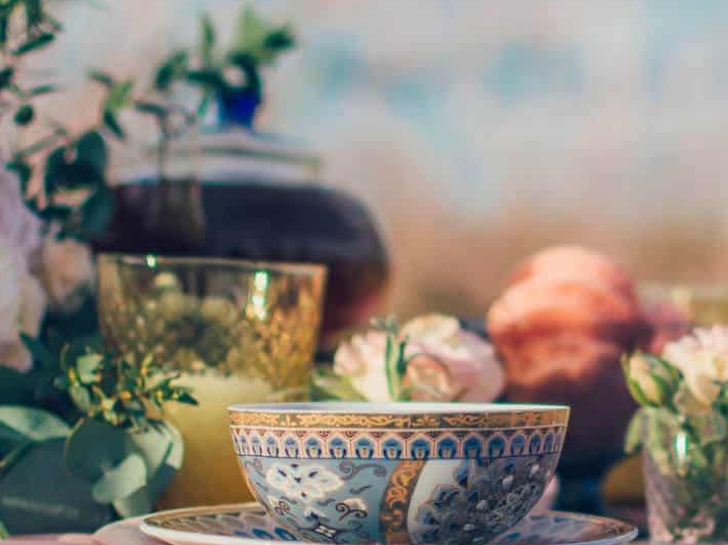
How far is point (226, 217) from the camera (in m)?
1.076
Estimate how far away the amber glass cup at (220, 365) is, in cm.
87.5
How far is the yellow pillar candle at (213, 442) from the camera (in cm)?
87.7
